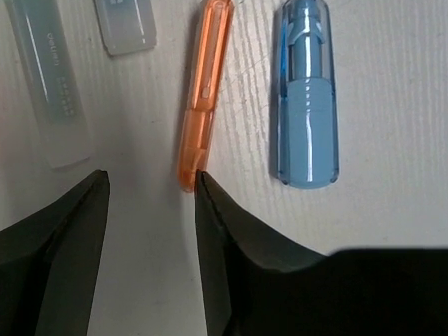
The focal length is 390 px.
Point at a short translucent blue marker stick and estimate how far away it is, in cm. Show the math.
Position in the image: (308, 128)
Edge pixels: (278, 91), (335, 91)
Apparent span = 335 - 278 = 57 px
Actual span ~ 2.4 cm
Depth = focal length * actual span / apparent span = 390 * 2.4 / 57 = 16.4 cm
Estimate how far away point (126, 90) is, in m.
0.18
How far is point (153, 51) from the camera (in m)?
0.18
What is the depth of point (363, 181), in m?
0.19
